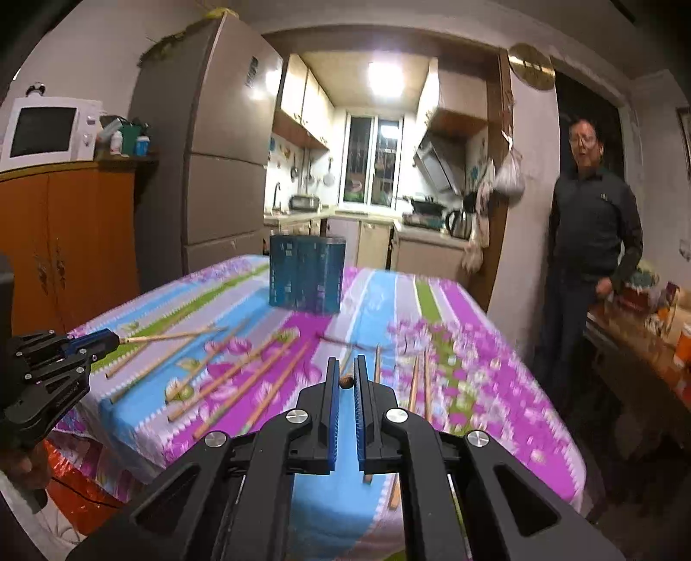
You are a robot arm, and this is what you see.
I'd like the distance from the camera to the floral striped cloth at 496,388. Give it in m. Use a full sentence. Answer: The floral striped cloth at 496,388 sits 0.30 metres from the camera.
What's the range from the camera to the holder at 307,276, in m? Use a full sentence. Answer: The distance from the camera to the holder at 307,276 is 0.48 metres.
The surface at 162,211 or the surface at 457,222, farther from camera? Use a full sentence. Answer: Of the surface at 162,211 and the surface at 457,222, the one with the larger depth is the surface at 457,222.
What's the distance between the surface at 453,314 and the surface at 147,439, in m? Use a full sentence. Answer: The distance separating the surface at 453,314 and the surface at 147,439 is roughly 0.58 metres.
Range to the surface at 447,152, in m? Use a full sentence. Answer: The distance from the camera to the surface at 447,152 is 1.93 metres.
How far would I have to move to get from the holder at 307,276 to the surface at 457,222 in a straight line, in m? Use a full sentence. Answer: The holder at 307,276 and the surface at 457,222 sit about 1.54 metres from each other.
